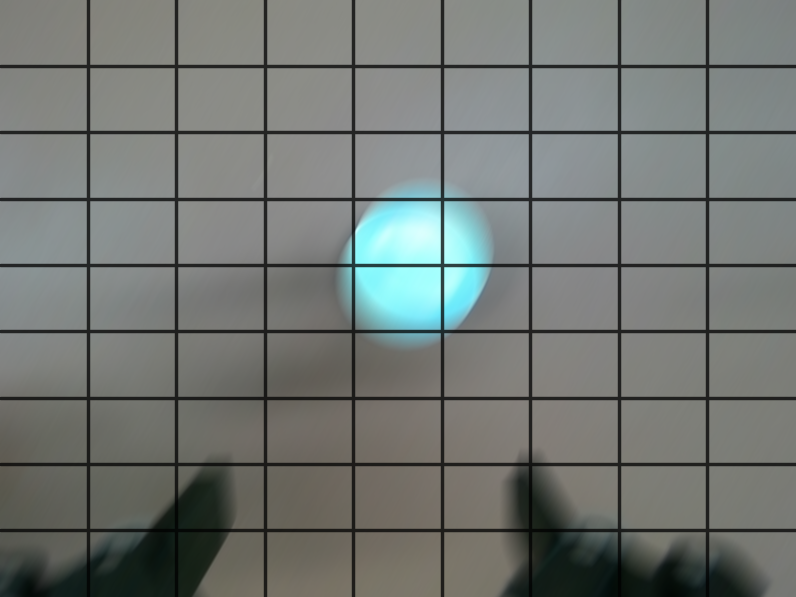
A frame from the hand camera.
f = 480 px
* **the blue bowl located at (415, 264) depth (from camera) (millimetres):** 452
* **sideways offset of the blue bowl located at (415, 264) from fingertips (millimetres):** right: 28
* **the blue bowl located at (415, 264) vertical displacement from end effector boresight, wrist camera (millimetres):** up: 60
